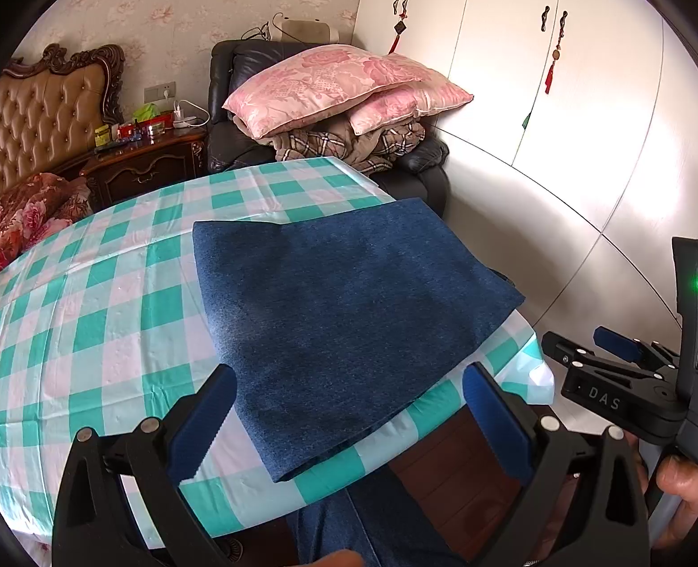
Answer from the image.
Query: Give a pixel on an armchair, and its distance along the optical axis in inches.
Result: column 236, row 143, 27.4in
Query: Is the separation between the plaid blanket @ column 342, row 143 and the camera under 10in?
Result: no
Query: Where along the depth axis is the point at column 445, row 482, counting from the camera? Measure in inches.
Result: Estimated at 26.7in.
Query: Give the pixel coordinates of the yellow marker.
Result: This image doesn't seem to have a yellow marker in it.
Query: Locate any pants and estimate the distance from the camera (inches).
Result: column 347, row 318, 9.7in
